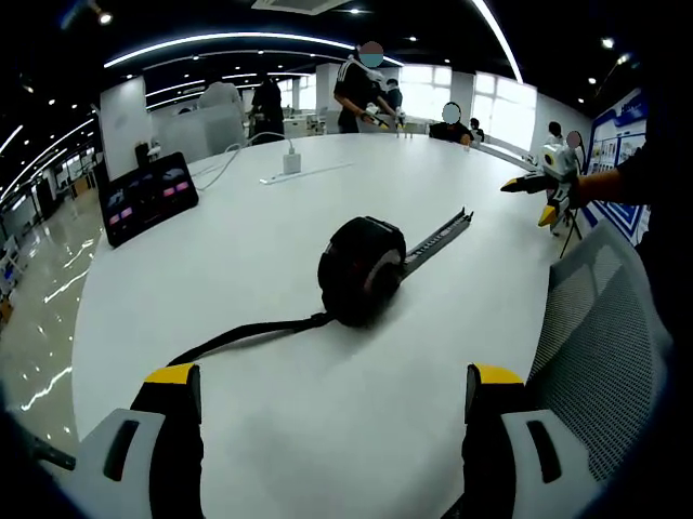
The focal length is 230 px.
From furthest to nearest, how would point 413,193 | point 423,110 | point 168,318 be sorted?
point 423,110, point 413,193, point 168,318

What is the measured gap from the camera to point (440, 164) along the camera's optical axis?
0.79 meters

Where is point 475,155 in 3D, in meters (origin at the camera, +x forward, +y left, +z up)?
(1.220, -0.902, 0.731)

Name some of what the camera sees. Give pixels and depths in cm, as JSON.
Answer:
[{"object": "blade", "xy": [439, 231], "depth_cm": 33.0}, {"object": "case", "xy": [361, 268], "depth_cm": 16.9}]

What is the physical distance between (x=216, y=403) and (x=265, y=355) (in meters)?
0.06

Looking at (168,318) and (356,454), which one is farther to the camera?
(168,318)

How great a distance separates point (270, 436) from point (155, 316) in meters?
0.19

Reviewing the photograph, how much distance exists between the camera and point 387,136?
1.31 meters

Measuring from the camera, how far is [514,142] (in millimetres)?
3337

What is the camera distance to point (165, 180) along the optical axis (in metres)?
0.36

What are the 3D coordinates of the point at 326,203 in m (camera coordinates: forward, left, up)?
(0.420, 0.028, 0.113)

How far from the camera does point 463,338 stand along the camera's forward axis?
7.89 inches

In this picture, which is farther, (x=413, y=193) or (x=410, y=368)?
(x=413, y=193)

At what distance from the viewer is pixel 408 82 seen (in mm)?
4392

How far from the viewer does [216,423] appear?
0.408ft

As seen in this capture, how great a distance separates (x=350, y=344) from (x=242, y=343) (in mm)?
98

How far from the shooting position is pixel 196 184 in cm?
54.3

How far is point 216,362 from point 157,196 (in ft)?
1.34
